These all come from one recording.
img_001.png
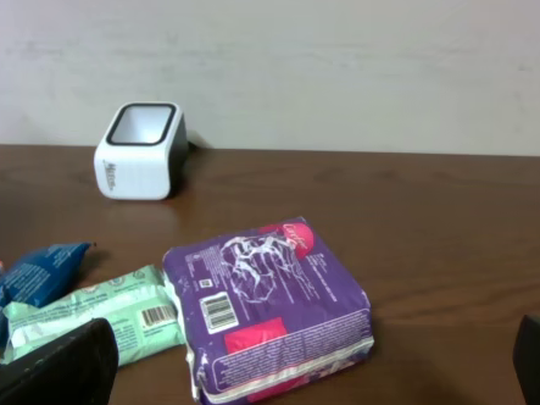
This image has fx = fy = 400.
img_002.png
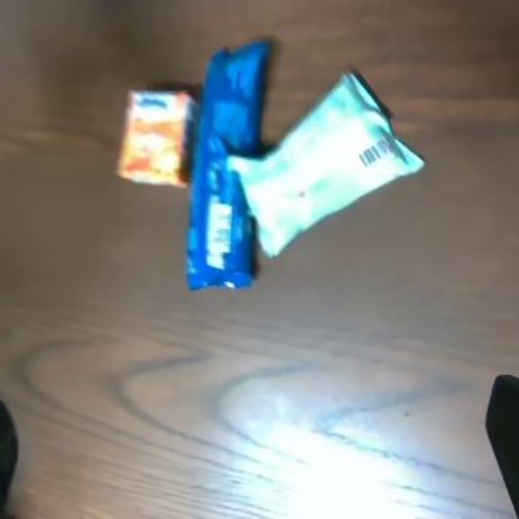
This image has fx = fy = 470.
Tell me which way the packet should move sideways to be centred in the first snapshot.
Right

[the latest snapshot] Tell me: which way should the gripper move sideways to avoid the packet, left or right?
Left

